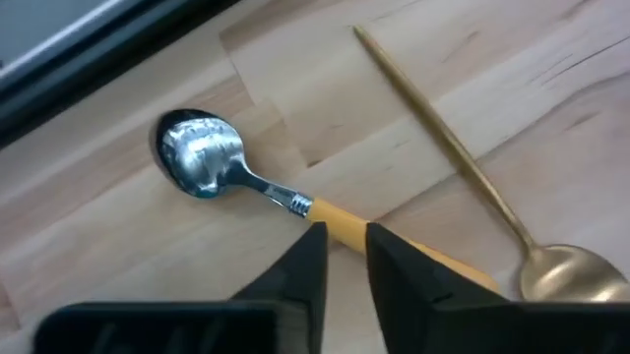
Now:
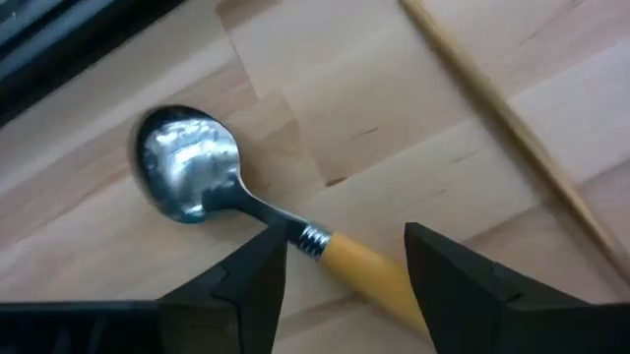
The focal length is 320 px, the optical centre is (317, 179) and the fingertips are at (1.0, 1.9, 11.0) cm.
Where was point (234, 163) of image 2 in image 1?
[239, 151]
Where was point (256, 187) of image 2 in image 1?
[256, 169]
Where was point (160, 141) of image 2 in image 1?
[174, 136]
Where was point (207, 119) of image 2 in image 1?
[213, 118]
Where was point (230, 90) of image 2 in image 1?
[231, 98]
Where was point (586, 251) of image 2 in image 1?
[484, 203]
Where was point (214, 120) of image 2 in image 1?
[219, 119]
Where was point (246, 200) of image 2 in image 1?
[250, 178]
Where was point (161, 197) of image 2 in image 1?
[180, 178]
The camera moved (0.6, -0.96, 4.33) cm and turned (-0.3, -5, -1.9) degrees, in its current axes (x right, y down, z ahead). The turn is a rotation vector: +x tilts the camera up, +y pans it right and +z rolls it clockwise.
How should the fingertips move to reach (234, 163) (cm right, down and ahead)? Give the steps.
In image 1: (239, 151)
Lens distortion: small
Without the rotation = (239, 151) rotated by (0.3, 5, 1.9) degrees = (269, 148)
Shift in x = 269 - 234 = 35 px
Pixels from centre = 269 - 317 = -48 px
Depth = (focal length * move right - pixels from centre * move ahead) / shift = (320 * 0.6 - (-48) * 4.33) / 35 = (192 - (-207.84)) / 35 = 399.84 / 35 = 11.4 cm
Right of the camera = (x - centre x) * depth / focal length = (234 - 317) * 11.4 / 320 = -3.0 cm
Down from the camera = (y - centre y) * depth / focal length = (163 - 179) * 11.4 / 320 = -0.6 cm
Offset = (right, down, depth) - fingertips = (-3.0, -0.6, 11.4) - (1.0, 1.9, 11.0) = (-4.0, -2.5, 0.4) cm
Is that point where the fingertips would close? no
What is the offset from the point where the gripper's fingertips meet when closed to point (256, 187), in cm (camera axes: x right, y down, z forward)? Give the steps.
In image 1: (256, 169)
Lens distortion: small
Without the rotation = (256, 169) rotated by (0.3, 5, 1.9) degrees = (285, 166)
Shift in x = 285 - 256 = 29 px
Pixels from centre = 285 - 317 = -32 px
Depth = (focal length * move right - pixels from centre * move ahead) / shift = (320 * 0.6 - (-32) * 4.33) / 29 = (192 - (-138.56)) / 29 = 330.56 / 29 = 11.4 cm
Right of the camera = (x - centre x) * depth / focal length = (256 - 317) * 11.4 / 320 = -2.2 cm
Down from the camera = (y - centre y) * depth / focal length = (187 - 179) * 11.4 / 320 = 0.3 cm
Offset = (right, down, depth) - fingertips = (-2.2, 0.3, 11.4) - (1.0, 1.9, 11.0) = (-3.2, -1.6, 0.4) cm
Is that point where the fingertips would close? maybe
